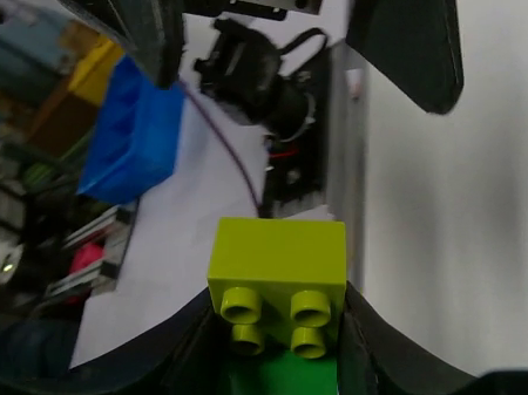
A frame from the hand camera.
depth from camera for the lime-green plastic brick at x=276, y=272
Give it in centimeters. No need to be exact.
Roughly 10 centimeters.
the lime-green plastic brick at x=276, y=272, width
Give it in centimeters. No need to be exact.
roughly 3 centimeters
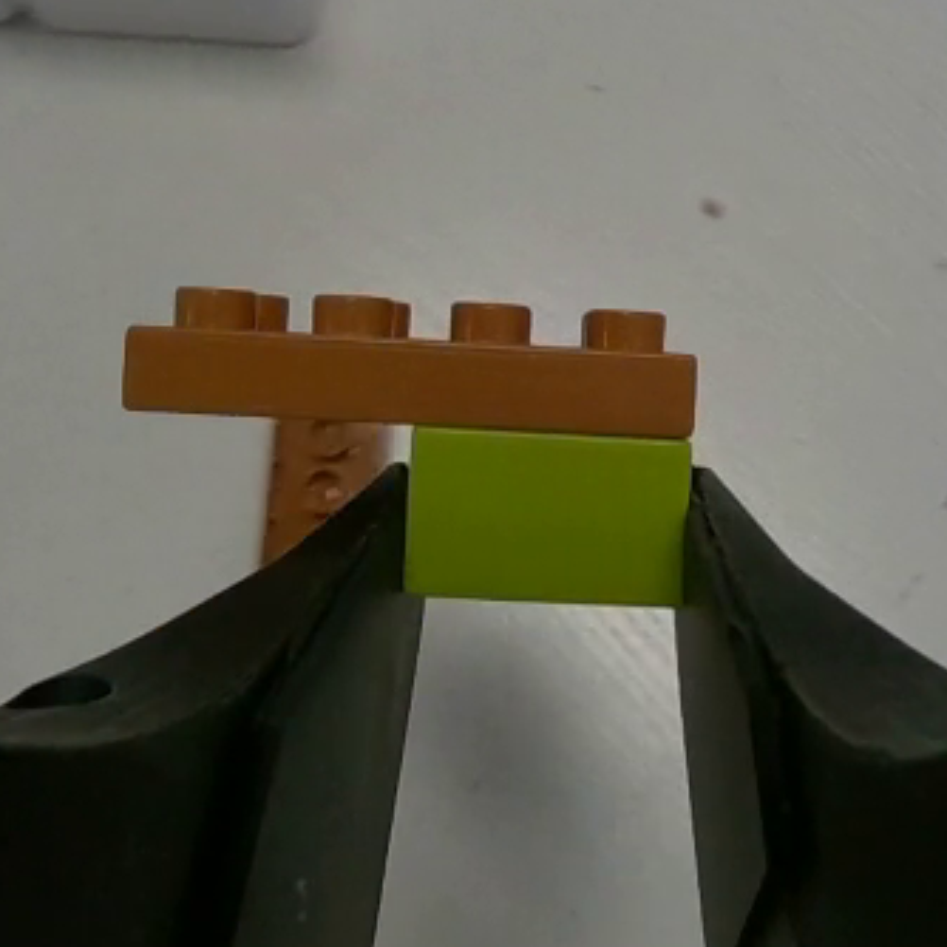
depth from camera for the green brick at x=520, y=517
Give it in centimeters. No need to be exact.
Roughly 12 centimeters.
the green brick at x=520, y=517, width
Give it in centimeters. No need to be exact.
roughly 2 centimeters
